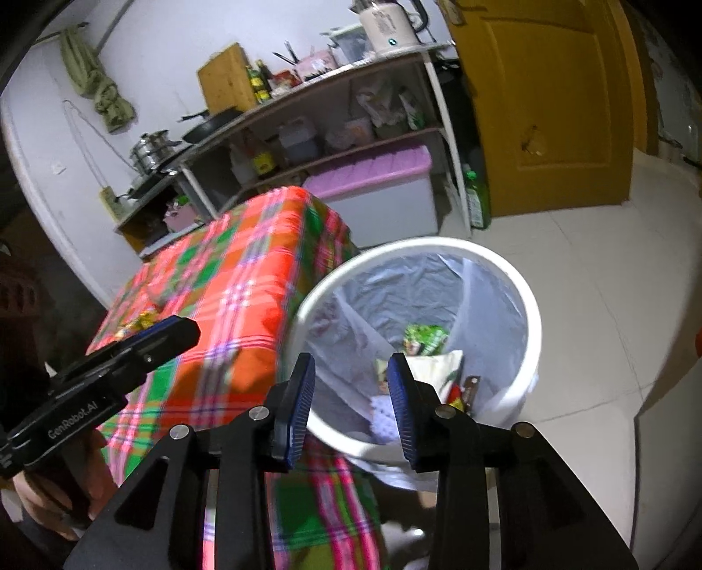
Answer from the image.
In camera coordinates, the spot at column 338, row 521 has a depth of 166 millimeters.
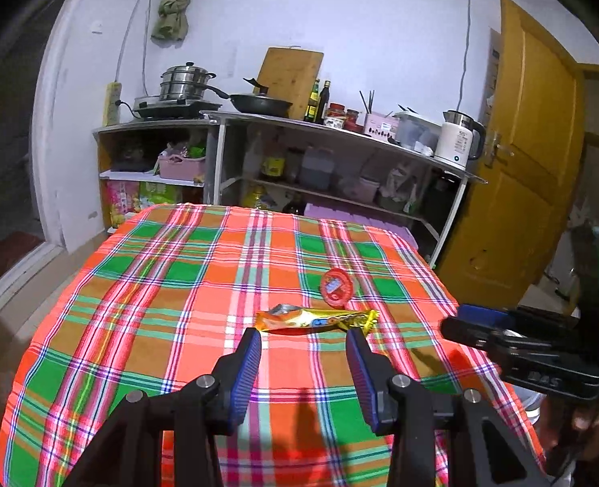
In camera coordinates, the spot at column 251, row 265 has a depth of 341 millimeters.
